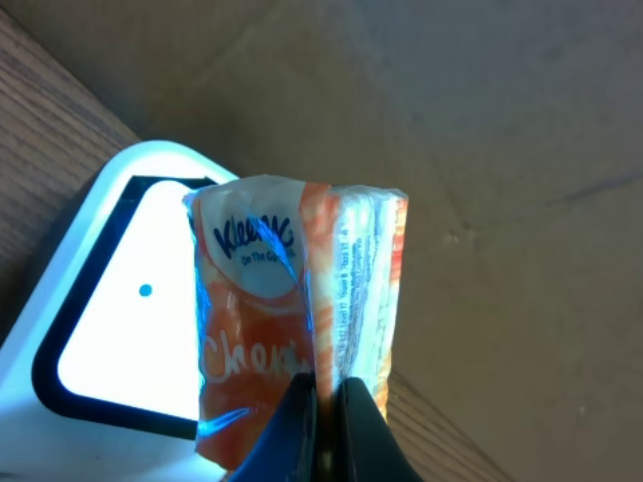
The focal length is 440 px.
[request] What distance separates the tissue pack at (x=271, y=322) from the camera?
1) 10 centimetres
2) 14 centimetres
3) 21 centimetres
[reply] 1)
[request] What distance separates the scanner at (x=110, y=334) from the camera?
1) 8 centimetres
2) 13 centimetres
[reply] 2)
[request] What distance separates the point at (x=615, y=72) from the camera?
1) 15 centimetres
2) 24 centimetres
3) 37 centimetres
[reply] 1)
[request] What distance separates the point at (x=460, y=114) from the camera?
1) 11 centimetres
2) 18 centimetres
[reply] 2)
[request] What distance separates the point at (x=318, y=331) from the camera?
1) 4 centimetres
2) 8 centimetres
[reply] 2)
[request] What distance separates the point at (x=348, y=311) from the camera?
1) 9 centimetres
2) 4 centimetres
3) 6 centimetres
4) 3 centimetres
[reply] 1)
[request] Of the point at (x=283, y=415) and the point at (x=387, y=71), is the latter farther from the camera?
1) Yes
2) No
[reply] 1)
